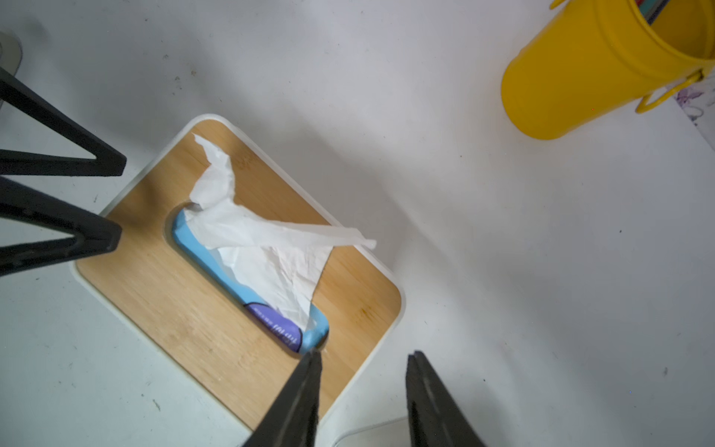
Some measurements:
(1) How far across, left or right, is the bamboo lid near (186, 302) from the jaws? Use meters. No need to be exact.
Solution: Approximately 0.10 m left.
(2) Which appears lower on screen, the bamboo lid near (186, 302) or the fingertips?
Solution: In the frame, the fingertips appear lower than the bamboo lid near (186, 302).
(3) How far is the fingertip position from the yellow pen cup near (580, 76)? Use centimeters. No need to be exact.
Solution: Roughly 27 cm.
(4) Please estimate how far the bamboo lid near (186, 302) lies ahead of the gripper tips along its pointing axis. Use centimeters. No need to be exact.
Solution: Estimated 5 cm.
